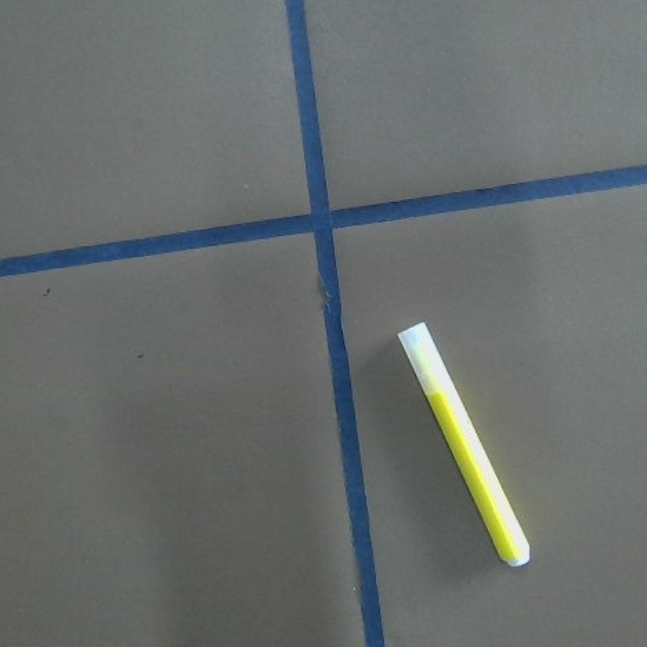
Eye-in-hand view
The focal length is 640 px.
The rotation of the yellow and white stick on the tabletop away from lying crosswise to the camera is 65 deg.
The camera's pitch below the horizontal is 85 deg.
